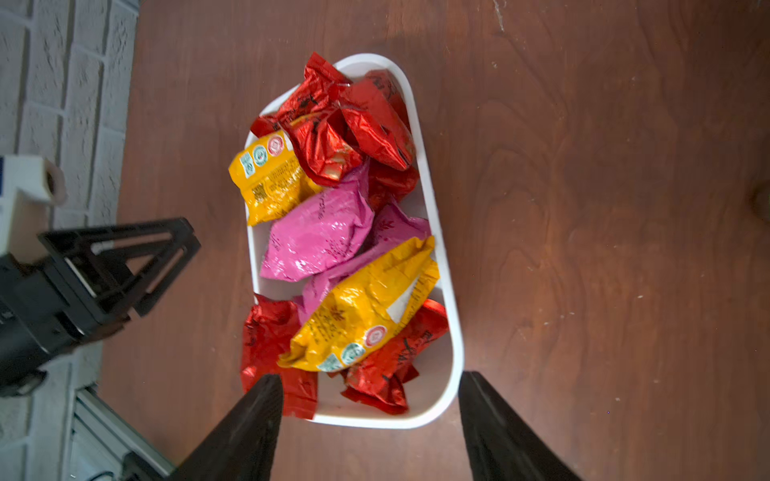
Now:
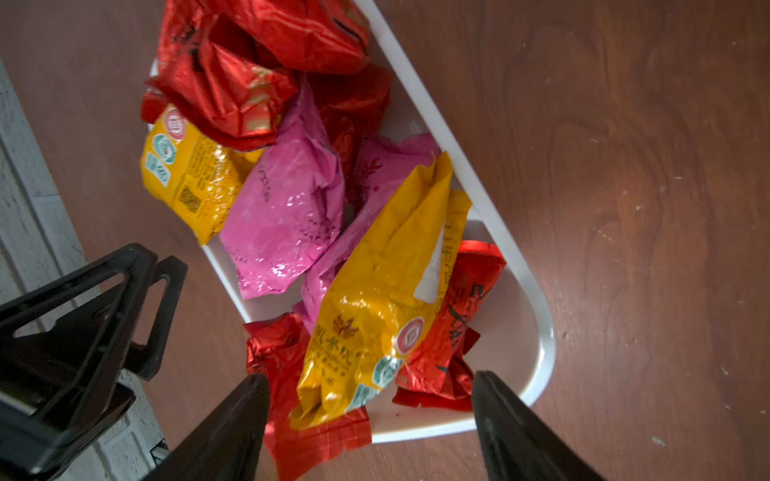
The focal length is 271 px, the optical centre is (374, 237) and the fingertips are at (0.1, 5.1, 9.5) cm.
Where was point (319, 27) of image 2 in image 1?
[389, 145]
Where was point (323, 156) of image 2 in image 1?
[364, 208]
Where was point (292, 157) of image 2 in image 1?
[345, 200]
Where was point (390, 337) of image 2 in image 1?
[363, 330]
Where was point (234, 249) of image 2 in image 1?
[276, 238]
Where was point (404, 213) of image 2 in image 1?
[397, 260]
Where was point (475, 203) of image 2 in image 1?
[441, 276]
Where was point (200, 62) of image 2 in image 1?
[317, 129]
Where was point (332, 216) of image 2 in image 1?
[353, 244]
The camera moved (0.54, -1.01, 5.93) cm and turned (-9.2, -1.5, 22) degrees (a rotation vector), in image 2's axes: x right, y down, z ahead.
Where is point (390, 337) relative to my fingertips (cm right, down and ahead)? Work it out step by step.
Same point in image 1: (363, 330)
Lens distortion: small
With the camera's turn undone = (363, 330) rotated by (9.2, 1.5, -22) degrees = (396, 281)
Disparity in y = 281 - 337 = -56 px
Pixels from centre = 281 - 237 = 44 px
Depth = (focal length * move down - pixels from centre * move ahead) / disparity = (271 * (-1.01) - 44 * 5.93) / (-56) = (-273.71 - 260.92) / (-56) = -534.63 / (-56) = 9.5 cm
Right of the camera ≈ 0.6 cm
Down from the camera ≈ 3.3 cm
From the fingertips = (right, down, depth) - fingertips = (0.6, 3.3, 9.5) - (0.1, 5.1, 9.5) = (0.5, -1.8, 0.0) cm
If I closed now, would that point be between the fingertips? maybe
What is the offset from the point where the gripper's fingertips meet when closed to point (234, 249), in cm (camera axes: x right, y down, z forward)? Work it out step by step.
Same point in image 1: (276, 238)
Lens distortion: small
With the camera's turn undone = (276, 238) rotated by (9.2, 1.5, -22) degrees = (283, 231)
Disparity in x = 283 - 234 = 49 px
Pixels from centre = 283 - 374 = -91 px
Depth = (focal length * move right - pixels from centre * move ahead) / disparity = (271 * 0.54 - (-91) * 5.93) / 49 = (146.34 - (-539.63)) / 49 = 685.97 / 49 = 14.0 cm
Right of the camera = (x - centre x) * depth / focal length = (234 - 374) * 14.0 / 271 = -7.2 cm
Down from the camera = (y - centre y) * depth / focal length = (249 - 237) * 14.0 / 271 = 0.6 cm
From the fingertips = (right, down, depth) - fingertips = (-7.2, 0.6, 14.0) - (0.1, 5.1, 9.5) = (-7.3, -4.5, 4.5) cm
If I closed now, would that point be between the fingertips? no
